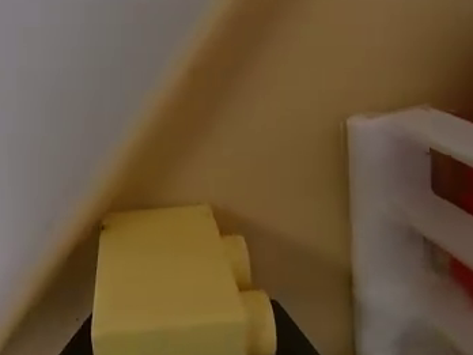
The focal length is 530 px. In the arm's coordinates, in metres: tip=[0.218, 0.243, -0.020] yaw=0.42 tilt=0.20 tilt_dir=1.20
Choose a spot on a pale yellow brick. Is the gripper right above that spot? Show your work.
Pale yellow brick: at (169, 351)
Spot straight below the gripper: (182, 330)
Gap right in the image ≈ -0.005 m
Gap up in the image ≈ 0.018 m (measured in the arm's xy plane; from this camera angle, the point appears below the landing spot)
Image right, in the arm's axes = (cos(yaw), sin(yaw)) = (cos(0.42), sin(0.42)) = (0.913, 0.408)
Image up, in the arm's axes = (-sin(yaw), cos(yaw)) = (-0.408, 0.913)
Move = gap right · image right + gap up · image up = -0.005 · (0.913, 0.408) + 0.018 · (-0.408, 0.913) = (-0.012, 0.014) m
Target = tip + move = (0.218, 0.243) + (-0.012, 0.014) = (0.206, 0.257) m
Distance to move = √((-0.012)² + 0.014²) = 0.018 m
Lined up (within 0.02 m)? 0.018 < 0.02, so yes
